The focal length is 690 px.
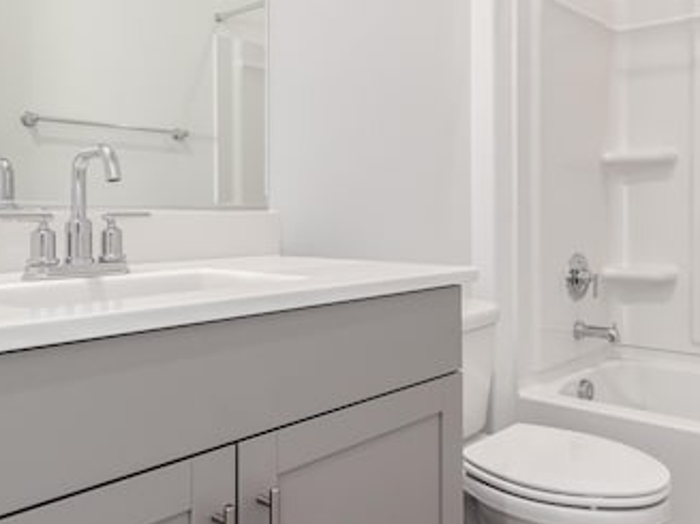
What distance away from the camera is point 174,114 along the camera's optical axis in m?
1.41

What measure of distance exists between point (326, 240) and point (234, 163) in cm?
30

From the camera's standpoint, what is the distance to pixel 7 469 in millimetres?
660

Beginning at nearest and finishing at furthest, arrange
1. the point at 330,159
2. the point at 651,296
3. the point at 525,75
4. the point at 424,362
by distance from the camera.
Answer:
the point at 424,362, the point at 330,159, the point at 525,75, the point at 651,296

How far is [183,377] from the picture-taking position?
782 millimetres

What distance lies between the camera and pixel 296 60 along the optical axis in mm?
1569

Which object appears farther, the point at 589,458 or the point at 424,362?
the point at 589,458

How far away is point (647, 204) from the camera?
2508 mm

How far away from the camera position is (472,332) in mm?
1686

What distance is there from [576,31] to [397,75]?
91cm

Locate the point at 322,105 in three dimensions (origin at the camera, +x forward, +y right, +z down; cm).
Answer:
(162, -6, -37)

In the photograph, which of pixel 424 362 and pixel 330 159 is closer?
pixel 424 362

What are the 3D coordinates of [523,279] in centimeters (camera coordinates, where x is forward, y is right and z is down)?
(212, 55, 5)

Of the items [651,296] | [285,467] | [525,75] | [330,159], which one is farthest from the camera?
[651,296]

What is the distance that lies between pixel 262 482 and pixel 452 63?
148 cm

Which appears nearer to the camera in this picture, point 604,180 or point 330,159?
point 330,159

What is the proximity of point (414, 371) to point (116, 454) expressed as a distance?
1.56 feet

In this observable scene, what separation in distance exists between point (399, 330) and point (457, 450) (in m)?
0.27

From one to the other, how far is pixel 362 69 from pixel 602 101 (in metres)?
1.23

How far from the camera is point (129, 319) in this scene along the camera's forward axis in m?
0.72

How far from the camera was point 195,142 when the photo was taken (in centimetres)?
142

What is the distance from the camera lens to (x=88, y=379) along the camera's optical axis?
708 mm

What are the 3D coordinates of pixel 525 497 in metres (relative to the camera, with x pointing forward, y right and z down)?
(1.40, 0.36, 0.48)
